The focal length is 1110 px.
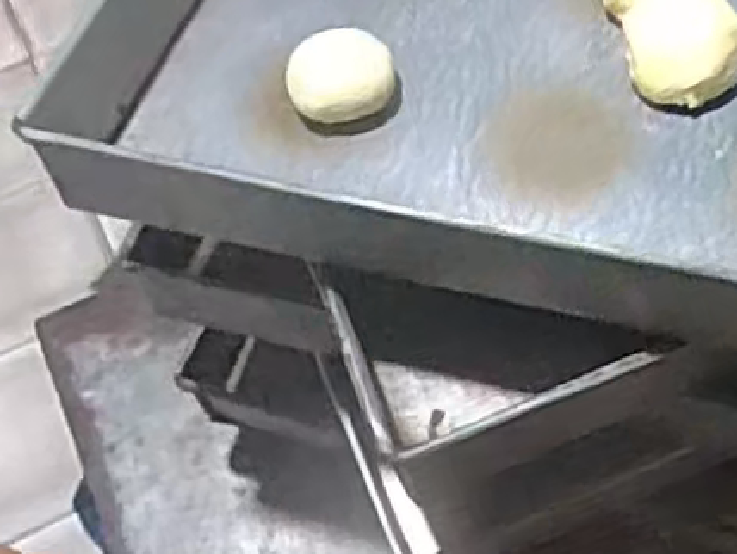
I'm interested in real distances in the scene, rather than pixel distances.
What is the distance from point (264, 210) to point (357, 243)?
0.04 metres

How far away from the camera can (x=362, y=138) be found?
21.47 inches

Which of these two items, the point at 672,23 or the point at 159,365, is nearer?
the point at 672,23

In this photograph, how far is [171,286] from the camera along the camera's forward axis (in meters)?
0.61

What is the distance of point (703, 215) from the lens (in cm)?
50.0

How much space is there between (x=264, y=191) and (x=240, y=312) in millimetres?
150

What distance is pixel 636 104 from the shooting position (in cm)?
53.5

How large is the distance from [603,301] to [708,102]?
14.6 cm

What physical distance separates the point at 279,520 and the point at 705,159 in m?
0.40

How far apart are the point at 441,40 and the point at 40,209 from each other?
1464 millimetres

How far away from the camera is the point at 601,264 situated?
1.386 feet

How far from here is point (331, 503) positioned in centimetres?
75.9

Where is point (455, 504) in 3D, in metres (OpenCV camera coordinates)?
(0.046, 0.116, 0.575)

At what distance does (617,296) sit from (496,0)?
21.3 cm

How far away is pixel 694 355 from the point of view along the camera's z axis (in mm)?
465

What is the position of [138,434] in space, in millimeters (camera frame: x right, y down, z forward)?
(-158, 109, 822)

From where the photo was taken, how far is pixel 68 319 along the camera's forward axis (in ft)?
2.88

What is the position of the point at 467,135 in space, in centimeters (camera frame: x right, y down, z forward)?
(4.9, -7.0, 53.8)

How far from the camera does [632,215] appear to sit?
50.4 centimetres

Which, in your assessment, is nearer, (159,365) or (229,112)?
(229,112)
